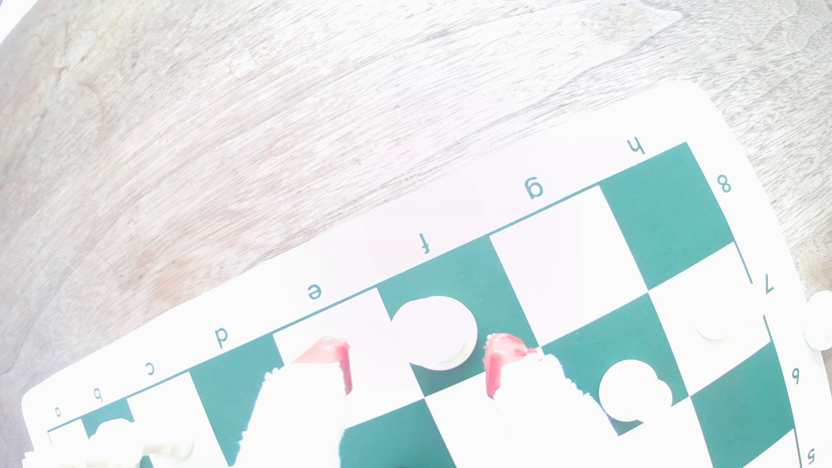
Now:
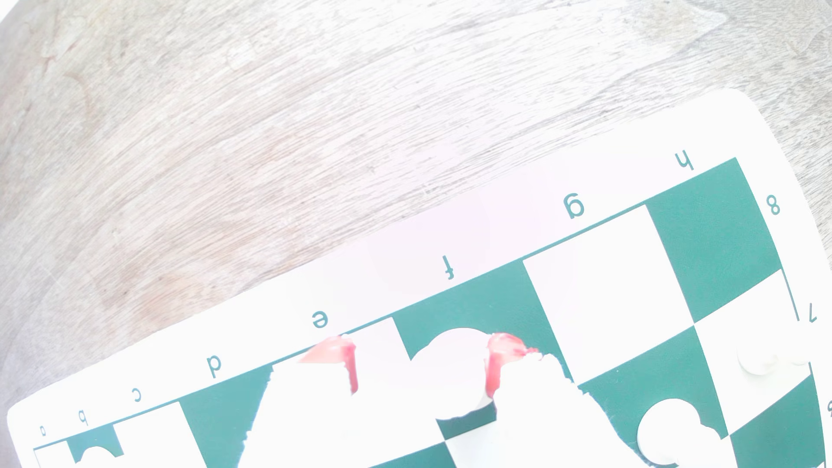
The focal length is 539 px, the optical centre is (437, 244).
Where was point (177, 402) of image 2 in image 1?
[187, 372]
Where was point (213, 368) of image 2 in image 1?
[221, 339]
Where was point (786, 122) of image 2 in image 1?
[738, 108]
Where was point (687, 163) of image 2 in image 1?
[638, 148]
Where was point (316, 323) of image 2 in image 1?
[311, 294]
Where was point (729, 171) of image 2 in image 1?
[679, 154]
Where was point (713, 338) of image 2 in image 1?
[668, 304]
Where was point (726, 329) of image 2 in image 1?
[681, 296]
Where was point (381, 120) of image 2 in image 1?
[366, 119]
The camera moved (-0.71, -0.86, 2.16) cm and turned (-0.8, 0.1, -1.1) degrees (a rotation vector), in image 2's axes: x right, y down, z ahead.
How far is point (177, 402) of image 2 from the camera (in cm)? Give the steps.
Match in image 1: (187, 372)
Lens distortion: too large to triangulate
Estimated depth ≈ 14.3 cm
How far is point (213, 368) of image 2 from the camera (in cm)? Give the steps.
Match in image 1: (221, 339)
Lens distortion: too large to triangulate
Estimated depth ≈ 14.4 cm
